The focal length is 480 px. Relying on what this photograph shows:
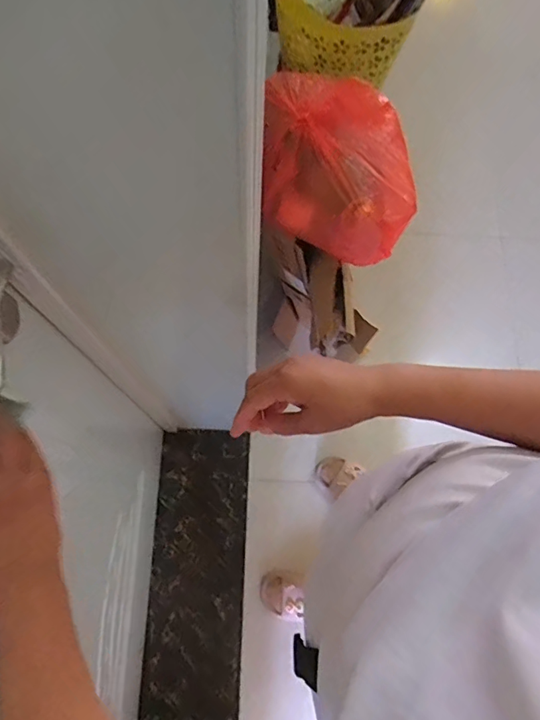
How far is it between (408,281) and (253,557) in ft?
4.032

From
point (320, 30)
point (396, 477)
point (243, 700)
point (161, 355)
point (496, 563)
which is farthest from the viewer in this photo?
point (243, 700)

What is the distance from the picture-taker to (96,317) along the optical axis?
0.859 meters

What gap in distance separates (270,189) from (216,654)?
1107mm

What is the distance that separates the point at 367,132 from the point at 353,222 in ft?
0.507

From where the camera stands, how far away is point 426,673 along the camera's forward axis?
22.3 cm

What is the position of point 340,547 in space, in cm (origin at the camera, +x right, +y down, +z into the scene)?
(6.0, 15.9, 40.4)

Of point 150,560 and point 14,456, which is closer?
point 14,456

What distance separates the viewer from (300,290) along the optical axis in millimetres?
1160

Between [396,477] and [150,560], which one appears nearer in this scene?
[396,477]

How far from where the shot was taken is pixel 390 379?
40.0 centimetres

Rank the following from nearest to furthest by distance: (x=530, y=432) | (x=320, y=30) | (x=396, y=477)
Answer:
(x=530, y=432) → (x=396, y=477) → (x=320, y=30)

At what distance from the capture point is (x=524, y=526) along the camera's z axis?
9.78 inches

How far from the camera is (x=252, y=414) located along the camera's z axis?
0.440 metres

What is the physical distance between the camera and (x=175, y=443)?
1.319 meters

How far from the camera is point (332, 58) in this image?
1.100 meters

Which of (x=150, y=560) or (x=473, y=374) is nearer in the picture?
(x=473, y=374)

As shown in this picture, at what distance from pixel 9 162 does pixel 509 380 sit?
0.812 m

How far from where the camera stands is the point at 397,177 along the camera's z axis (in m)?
0.823

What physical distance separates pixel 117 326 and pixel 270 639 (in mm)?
885

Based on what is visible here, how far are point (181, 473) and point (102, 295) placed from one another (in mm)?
632

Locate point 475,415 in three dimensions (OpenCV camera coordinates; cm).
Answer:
(16.8, 4.5, 39.1)

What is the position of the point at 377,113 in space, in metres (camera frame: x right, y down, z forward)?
(0.185, -0.422, 0.821)
